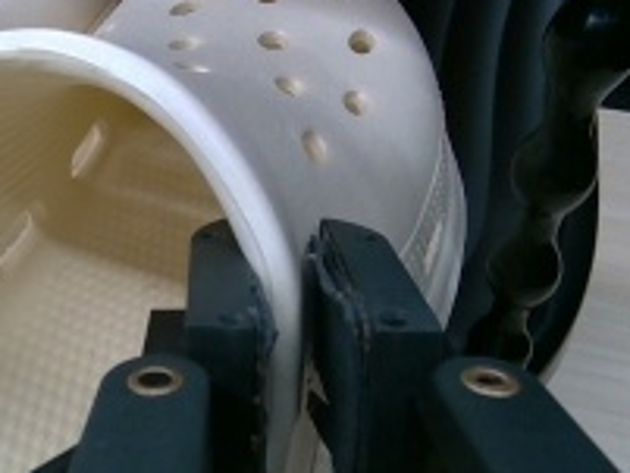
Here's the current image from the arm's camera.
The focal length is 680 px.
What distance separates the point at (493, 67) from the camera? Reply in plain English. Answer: It's 240 millimeters away.
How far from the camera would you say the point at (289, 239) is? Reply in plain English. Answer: I'd say 96 millimeters.
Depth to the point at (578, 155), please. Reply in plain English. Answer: Roughly 141 millimeters.
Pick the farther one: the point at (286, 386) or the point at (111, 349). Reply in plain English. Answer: The point at (111, 349), it's more distant.
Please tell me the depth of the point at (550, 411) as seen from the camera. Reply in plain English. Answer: I'd estimate 68 millimeters.
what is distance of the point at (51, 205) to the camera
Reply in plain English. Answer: Depth: 178 millimeters.
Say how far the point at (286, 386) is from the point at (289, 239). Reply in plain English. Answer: approx 20 millimeters
